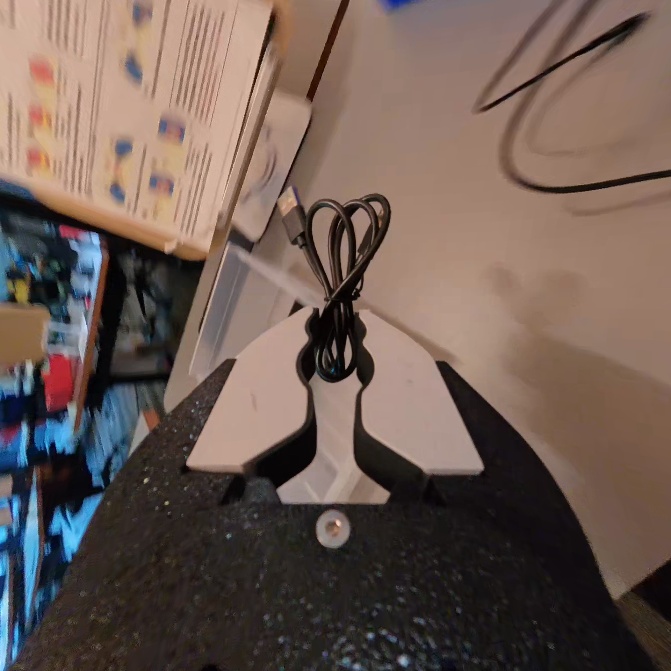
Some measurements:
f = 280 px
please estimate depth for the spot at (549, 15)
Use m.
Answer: 0.244 metres
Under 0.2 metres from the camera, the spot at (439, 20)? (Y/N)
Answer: N
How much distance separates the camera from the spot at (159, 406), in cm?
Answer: 272.7 centimetres
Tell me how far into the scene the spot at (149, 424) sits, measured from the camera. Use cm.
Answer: 71.8 centimetres
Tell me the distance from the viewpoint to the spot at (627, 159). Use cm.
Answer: 20.9 centimetres
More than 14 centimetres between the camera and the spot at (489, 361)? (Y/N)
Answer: Y
